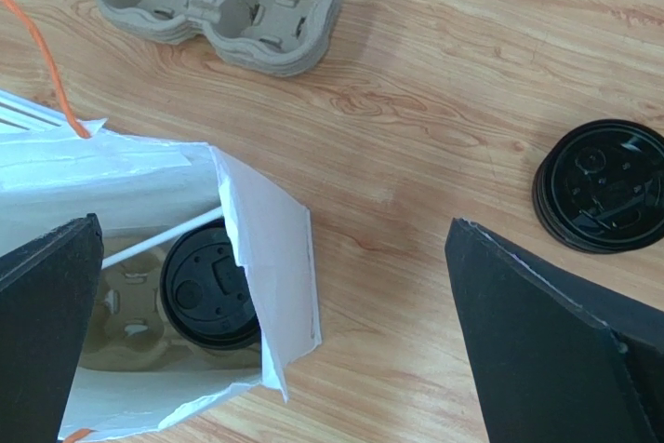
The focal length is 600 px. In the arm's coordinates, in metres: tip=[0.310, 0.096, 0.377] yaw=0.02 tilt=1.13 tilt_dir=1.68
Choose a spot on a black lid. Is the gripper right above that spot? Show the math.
Black lid: pixel (611, 178)
Going straight down, the gripper lands at: (357, 285)
Error right in the image ≈ 0.181 m
Error up in the image ≈ 0.067 m
Image right, in the arm's axes = (cos(yaw), sin(yaw)) = (cos(0.02), sin(0.02)) = (1.000, 0.020)
Image up, in the arm's axes = (-sin(yaw), cos(yaw)) = (-0.020, 1.000)
Move = error right × image right + error up × image up = 0.181 × (1.000, 0.020) + 0.067 × (-0.020, 1.000) = (0.180, 0.071) m
New position = tip + move = (0.310, 0.096) + (0.180, 0.071) = (0.490, 0.167) m
Distance to move = √(0.180² + 0.071²) = 0.193 m
Lined up (within 0.02 m)? 0.193 ≥ 0.02, so no
